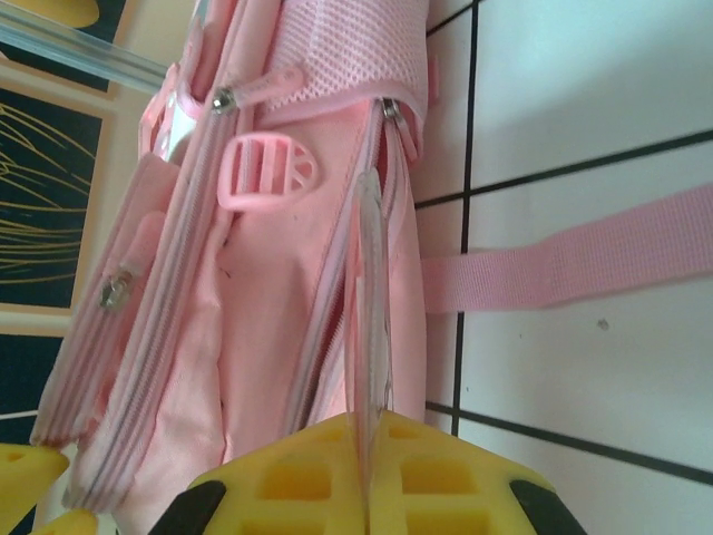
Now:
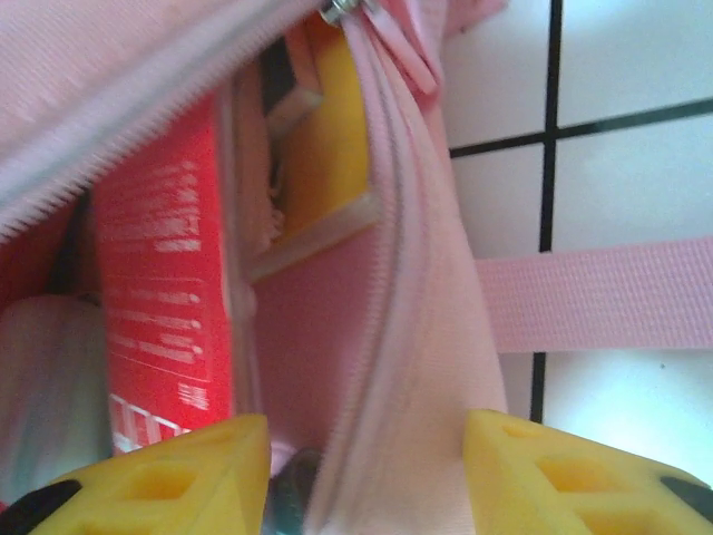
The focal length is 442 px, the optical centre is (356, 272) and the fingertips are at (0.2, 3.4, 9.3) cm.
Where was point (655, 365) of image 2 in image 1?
[516, 334]
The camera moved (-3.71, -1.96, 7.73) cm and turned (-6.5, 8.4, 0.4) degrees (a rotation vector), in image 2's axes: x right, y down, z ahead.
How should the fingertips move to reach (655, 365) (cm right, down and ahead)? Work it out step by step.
Same point in image 1: (516, 334)
Lens distortion: small
Corrected for the turn = (516, 334) rotated by (6.5, -8.4, -0.4) degrees = (445, 281)
Shift in x = 445 - 655 = -210 px
Pixels from centre = 445 - 356 = 89 px
Depth = (focal length * move right - pixels from centre * move ahead) / shift = (442 * (-3.71) - 89 * 7.73) / (-210) = (-1639.82 - 687.97) / (-210) = -2327.79 / (-210) = 11.1 cm
Right of the camera = (x - centre x) * depth / focal length = (655 - 356) * 11.1 / 442 = 7.5 cm
Down from the camera = (y - centre y) * depth / focal length = (365 - 272) * 11.1 / 442 = 2.3 cm
From the fingertips = (right, down, depth) - fingertips = (7.5, 2.3, 11.1) - (0.2, 3.4, 9.3) = (7.3, -1.1, 1.8) cm
Between the fingers? no
